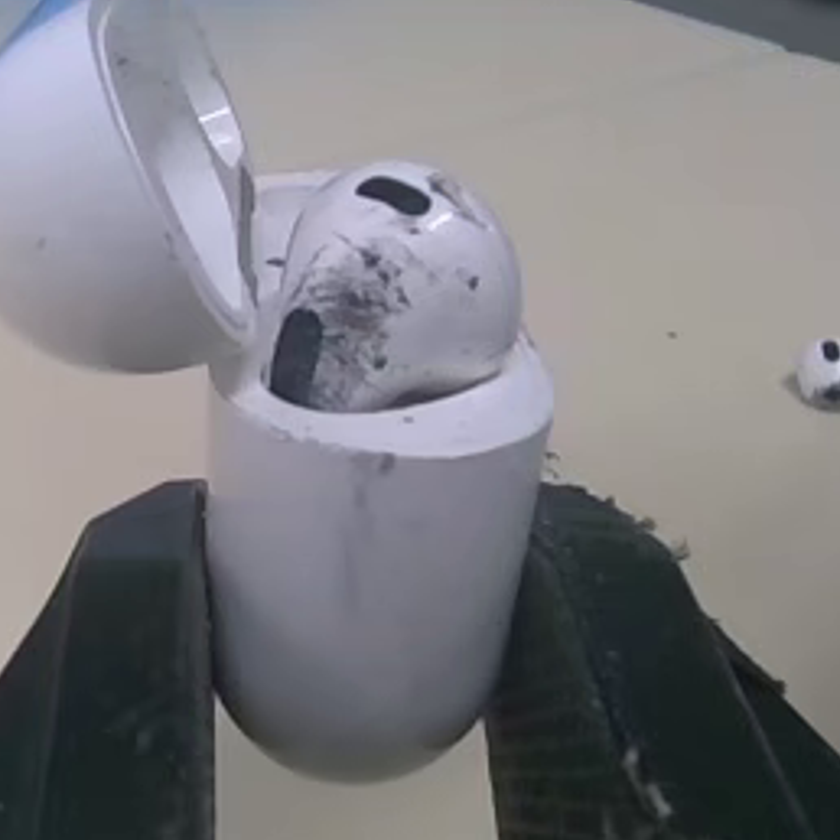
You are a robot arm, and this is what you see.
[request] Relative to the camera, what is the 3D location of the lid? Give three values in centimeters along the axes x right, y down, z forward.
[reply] (-0.8, -1.1, 6.6)
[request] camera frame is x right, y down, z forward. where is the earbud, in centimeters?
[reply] (0.9, -0.7, 7.0)
